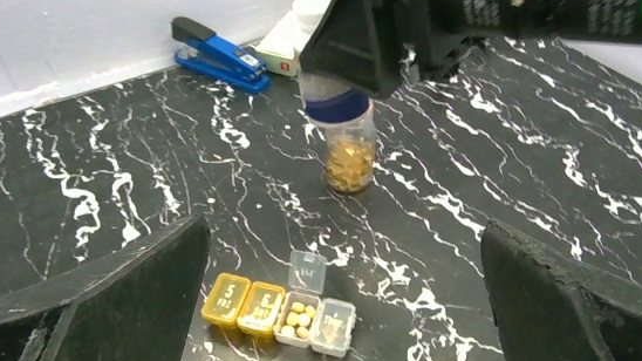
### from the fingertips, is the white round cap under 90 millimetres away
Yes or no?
no

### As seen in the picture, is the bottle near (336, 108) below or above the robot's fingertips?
above

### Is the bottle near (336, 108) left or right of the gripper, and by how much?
7 millimetres left

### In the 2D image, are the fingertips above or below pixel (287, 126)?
below

